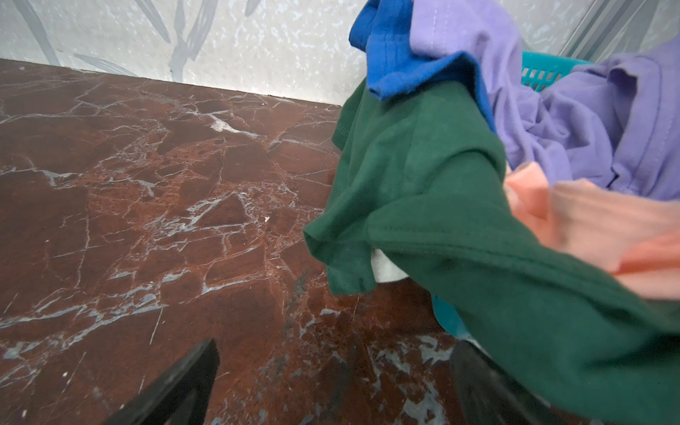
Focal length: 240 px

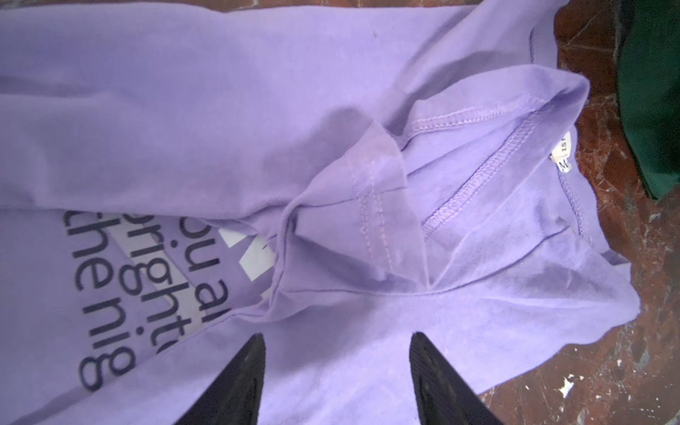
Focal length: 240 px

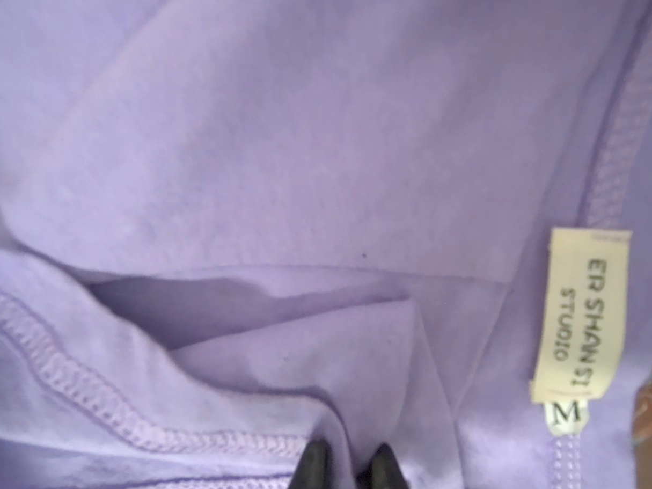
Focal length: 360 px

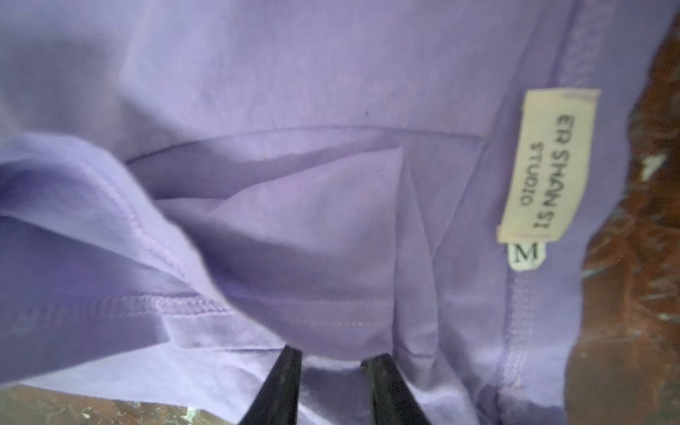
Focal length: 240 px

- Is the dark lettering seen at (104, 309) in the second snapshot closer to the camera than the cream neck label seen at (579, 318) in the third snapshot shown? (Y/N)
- N
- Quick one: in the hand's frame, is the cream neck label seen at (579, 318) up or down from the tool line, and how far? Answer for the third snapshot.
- up by 38 mm
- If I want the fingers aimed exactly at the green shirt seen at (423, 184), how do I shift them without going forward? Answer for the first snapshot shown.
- right by 42 mm, up by 50 mm
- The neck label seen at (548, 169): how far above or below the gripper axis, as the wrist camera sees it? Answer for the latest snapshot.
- up by 69 mm
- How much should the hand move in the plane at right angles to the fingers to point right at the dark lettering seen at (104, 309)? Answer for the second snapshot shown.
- left by 101 mm, up by 6 mm
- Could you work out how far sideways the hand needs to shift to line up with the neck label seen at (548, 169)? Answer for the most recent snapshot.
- right by 59 mm
